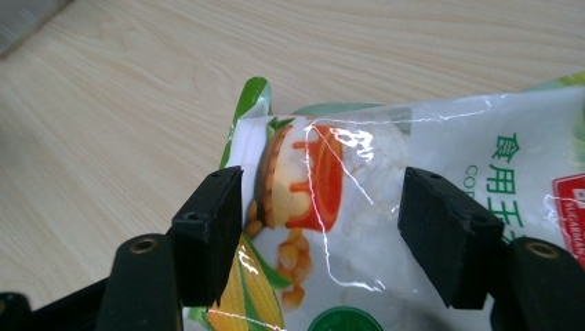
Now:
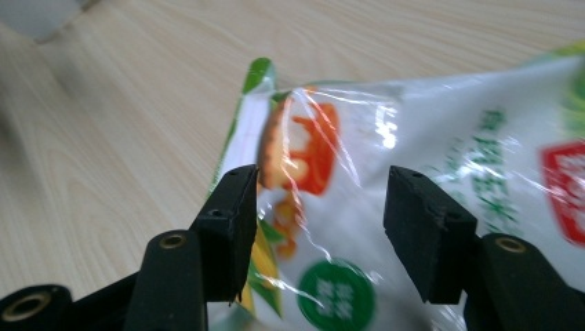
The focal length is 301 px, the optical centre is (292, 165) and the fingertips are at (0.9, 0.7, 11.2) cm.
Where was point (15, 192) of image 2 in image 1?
out of view
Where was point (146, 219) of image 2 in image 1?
[66, 277]
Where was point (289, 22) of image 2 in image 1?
[206, 59]
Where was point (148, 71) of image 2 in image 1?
[68, 118]
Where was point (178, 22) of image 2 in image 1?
[99, 66]
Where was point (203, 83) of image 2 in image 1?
[124, 127]
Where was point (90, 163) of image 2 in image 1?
[6, 223]
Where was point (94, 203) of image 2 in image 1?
[10, 266]
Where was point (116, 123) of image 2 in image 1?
[34, 176]
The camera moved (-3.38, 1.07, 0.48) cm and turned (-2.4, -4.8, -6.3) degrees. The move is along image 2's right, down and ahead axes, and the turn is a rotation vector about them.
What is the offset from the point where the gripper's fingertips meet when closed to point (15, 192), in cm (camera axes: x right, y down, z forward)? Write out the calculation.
Same point in image 1: out of view, so can't triangulate
Depth ≈ 21.8 cm
Right of the camera = (x − centre x) × depth / focal length = (15 − 292) × 21.8 / 301 = -20.1 cm
Down from the camera = (y − centre y) × depth / focal length = (192 − 165) × 21.8 / 301 = 2.0 cm
From the fingertips = (right, down, depth) − fingertips = (-20.1, 2.0, 21.8) − (0.9, 0.7, 11.2) = (-21.0, 1.3, 10.6) cm
Is that point where the fingertips would close? no
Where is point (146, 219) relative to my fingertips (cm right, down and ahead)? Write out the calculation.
Same point in image 1: (66, 277)
Lens distortion: small
With the camera's turn undone = (66, 277) rotated by (2.4, 4.8, 6.3) degrees = (96, 235)
Shift in x = 96 − 146 = -50 px
Pixels from centre = 96 − 292 = -196 px
Depth = (focal length × move right − pixels from centre × move ahead) / shift = (301 × (-3.38) − (-196) × 0.48) / (-50) = (-1017.38 − (-94.08)) / (-50) = -923.3 / (-50) = 18.5 cm
Right of the camera = (x − centre x) × depth / focal length = (146 − 292) × 18.5 / 301 = -9.0 cm
Down from the camera = (y − centre y) × depth / focal length = (219 − 165) × 18.5 / 301 = 3.3 cm
From the fingertips = (right, down, depth) − fingertips = (-9.0, 3.3, 18.5) − (0.9, 0.7, 11.2) = (-9.9, 2.6, 7.3) cm
Is that point where the fingertips would close? no
